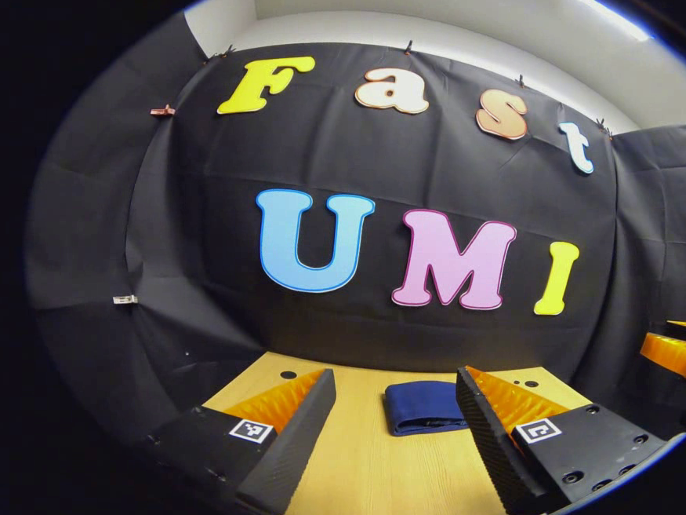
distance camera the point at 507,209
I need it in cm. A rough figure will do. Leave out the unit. 64
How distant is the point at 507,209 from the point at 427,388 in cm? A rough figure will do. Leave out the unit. 67
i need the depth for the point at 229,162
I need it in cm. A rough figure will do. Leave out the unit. 71
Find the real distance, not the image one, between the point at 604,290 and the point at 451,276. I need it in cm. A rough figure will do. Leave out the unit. 76
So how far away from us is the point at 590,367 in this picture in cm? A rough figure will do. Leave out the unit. 56
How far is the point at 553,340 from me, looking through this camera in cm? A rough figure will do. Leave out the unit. 65
